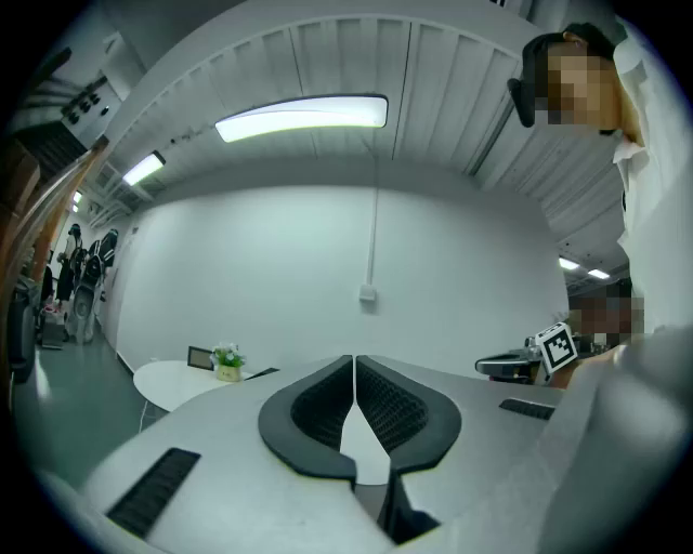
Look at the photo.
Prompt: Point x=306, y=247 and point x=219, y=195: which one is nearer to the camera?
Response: point x=306, y=247

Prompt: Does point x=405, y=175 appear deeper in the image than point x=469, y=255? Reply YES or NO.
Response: YES

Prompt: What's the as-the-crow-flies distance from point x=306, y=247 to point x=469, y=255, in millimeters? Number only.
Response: 1104

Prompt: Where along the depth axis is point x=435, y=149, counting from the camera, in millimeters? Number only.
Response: 1092

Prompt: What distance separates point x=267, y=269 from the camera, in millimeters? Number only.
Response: 1016

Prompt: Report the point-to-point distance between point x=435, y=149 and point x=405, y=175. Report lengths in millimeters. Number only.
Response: 379

